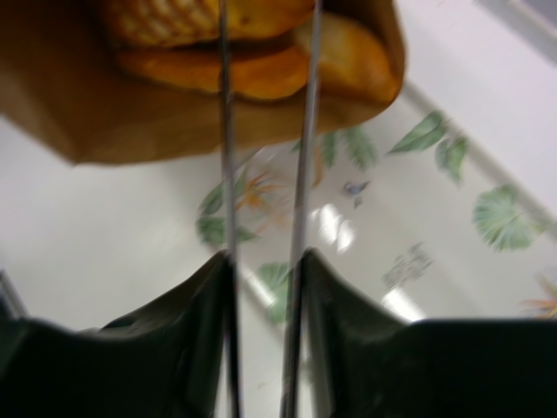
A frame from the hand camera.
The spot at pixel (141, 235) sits 0.443 metres from the camera.
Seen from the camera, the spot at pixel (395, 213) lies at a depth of 0.390 metres.
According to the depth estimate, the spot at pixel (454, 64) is 0.408 metres from the camera.
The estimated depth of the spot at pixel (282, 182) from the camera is 0.421 metres.
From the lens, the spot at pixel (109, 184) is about 0.464 metres away.
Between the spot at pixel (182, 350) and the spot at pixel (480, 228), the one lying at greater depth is the spot at pixel (480, 228).
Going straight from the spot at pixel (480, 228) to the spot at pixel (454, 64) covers 0.197 metres.
